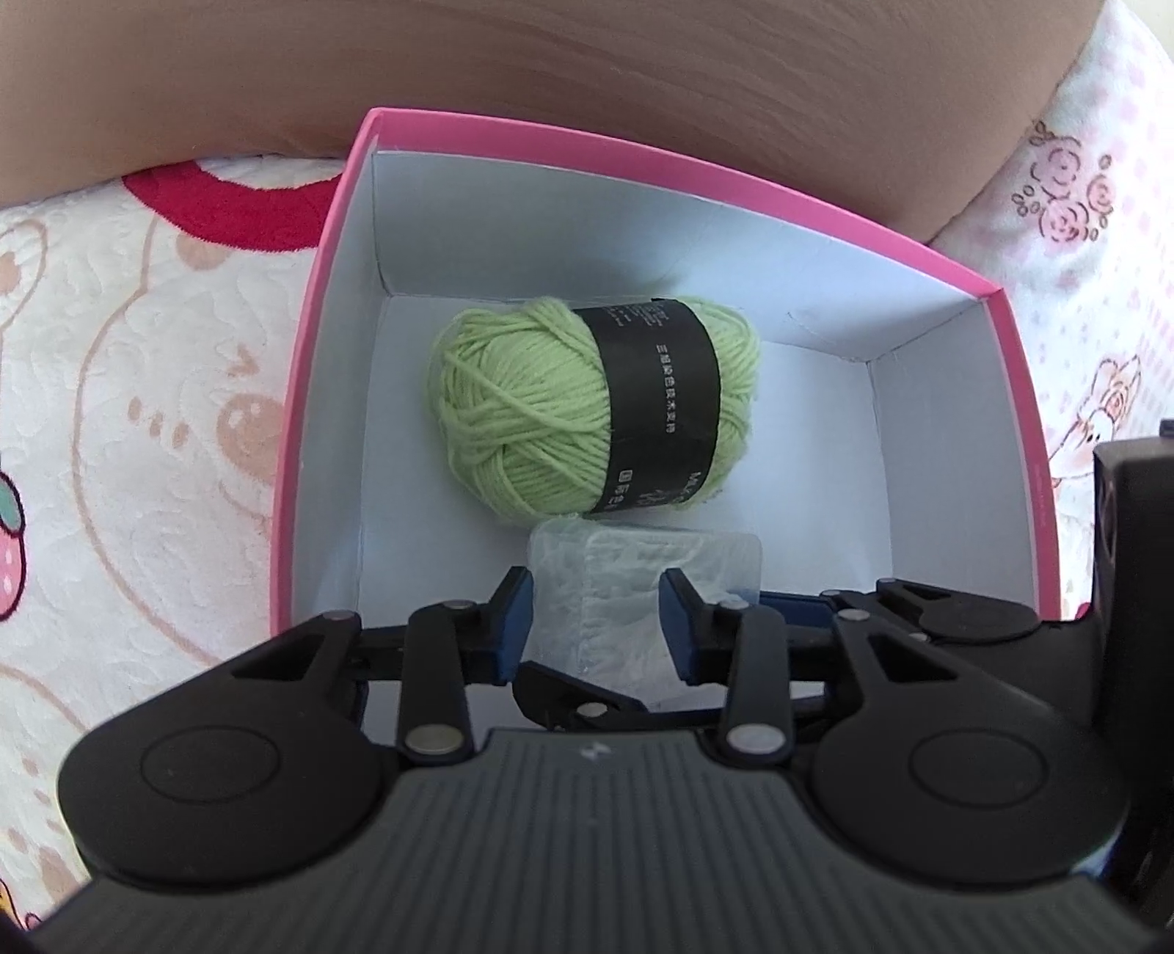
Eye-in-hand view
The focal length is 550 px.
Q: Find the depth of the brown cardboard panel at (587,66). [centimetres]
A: ~18.2 centimetres
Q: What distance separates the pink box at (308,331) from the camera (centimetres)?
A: ~10.8 centimetres
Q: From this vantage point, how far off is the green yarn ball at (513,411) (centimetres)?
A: ~15.7 centimetres
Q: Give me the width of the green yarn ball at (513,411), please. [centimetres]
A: ~6.9 centimetres
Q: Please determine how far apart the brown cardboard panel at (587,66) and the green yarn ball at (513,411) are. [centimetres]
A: ~14.8 centimetres
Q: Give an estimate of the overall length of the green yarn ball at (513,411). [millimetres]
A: ~113 millimetres
